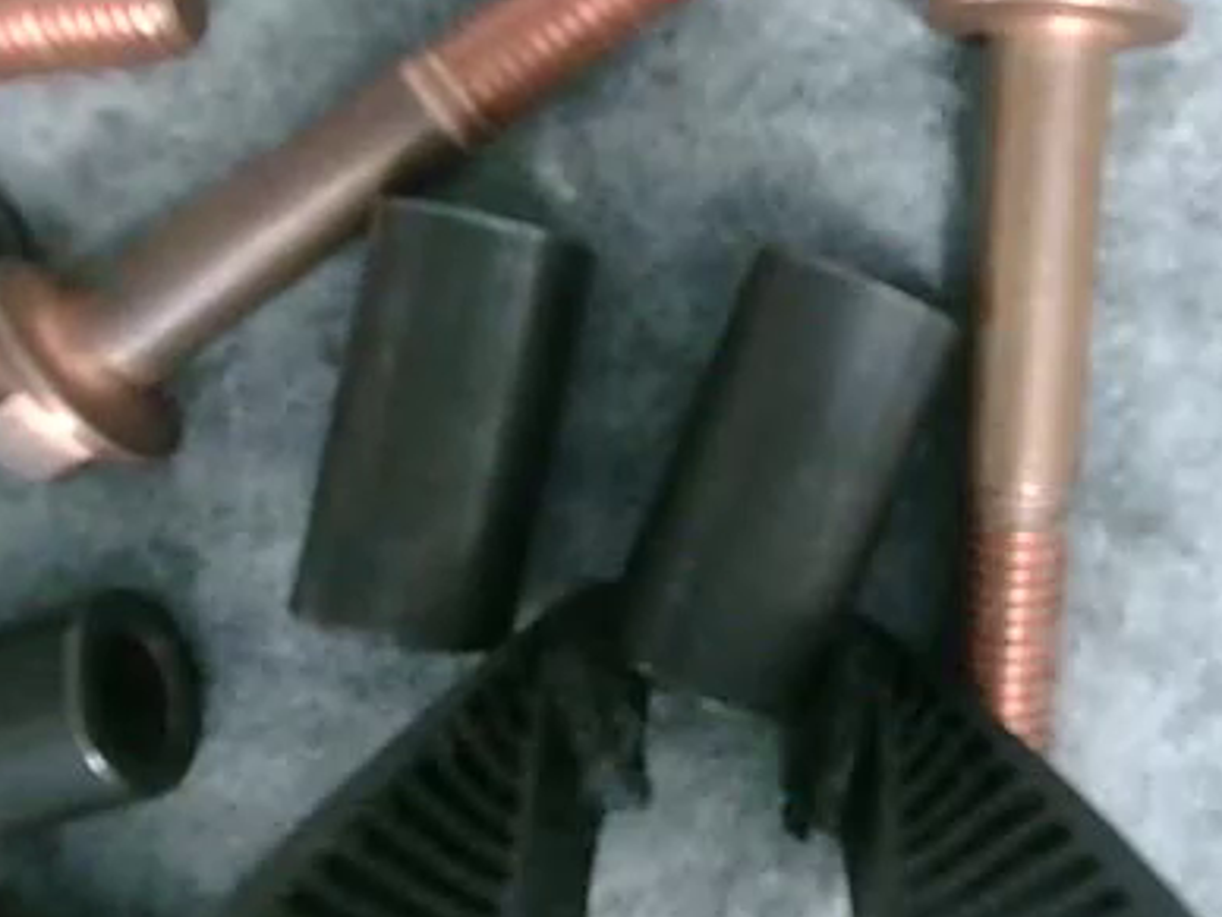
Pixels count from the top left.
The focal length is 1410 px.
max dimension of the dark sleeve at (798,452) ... 3 centimeters
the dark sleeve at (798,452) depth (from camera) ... 11 centimeters
